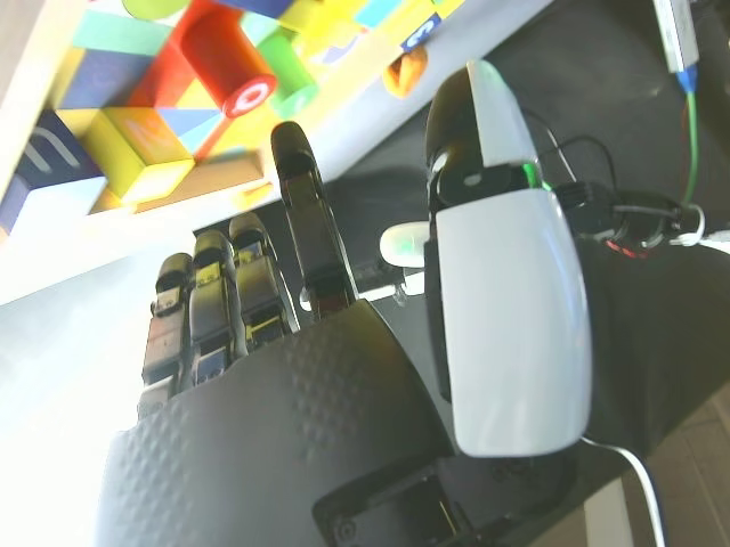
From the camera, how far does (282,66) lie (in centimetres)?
16.2

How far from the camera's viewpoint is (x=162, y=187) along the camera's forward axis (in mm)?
157
